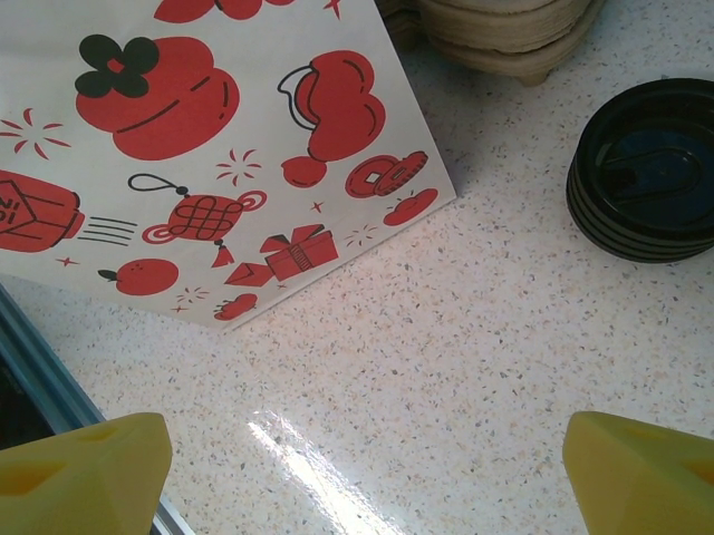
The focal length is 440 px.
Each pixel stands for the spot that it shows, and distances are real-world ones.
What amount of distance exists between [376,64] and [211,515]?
0.33 meters

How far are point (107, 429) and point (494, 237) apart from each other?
26.2cm

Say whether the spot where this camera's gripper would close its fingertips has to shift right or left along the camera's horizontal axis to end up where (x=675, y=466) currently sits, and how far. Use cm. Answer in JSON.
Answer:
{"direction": "right", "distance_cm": 4.7}

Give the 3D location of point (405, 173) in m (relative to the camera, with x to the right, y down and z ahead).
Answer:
(0.028, -0.059, 0.262)

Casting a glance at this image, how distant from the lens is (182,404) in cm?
35.7

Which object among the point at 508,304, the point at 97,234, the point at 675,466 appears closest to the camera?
the point at 675,466

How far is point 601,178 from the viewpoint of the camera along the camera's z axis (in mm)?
235

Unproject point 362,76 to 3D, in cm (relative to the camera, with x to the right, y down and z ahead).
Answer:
(0.1, -8.4, 18.6)

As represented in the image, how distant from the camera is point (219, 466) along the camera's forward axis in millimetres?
331

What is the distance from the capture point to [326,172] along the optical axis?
0.23 metres

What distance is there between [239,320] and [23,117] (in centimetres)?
21.9

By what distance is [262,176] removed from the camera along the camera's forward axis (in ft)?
0.71

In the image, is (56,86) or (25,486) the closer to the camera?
(25,486)

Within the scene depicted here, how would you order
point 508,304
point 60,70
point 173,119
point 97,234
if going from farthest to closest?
point 508,304
point 97,234
point 173,119
point 60,70

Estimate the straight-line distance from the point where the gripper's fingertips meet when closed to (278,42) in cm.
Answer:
13.9

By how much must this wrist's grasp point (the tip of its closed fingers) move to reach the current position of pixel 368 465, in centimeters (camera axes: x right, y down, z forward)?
(0.5, 9.5, 19.7)

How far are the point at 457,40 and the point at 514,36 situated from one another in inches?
1.47

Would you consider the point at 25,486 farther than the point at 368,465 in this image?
No

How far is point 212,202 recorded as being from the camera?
0.719 ft

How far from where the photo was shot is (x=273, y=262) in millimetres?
291

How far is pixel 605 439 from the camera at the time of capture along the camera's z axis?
7.9cm

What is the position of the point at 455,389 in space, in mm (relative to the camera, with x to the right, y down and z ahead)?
(63, 76, 282)

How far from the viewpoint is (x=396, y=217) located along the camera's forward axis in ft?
1.00

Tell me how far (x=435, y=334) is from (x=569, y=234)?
0.11 meters

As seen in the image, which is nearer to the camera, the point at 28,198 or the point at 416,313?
the point at 28,198

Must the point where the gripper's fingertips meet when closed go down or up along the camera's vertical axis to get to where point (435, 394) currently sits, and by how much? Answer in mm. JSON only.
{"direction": "down", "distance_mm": 45}
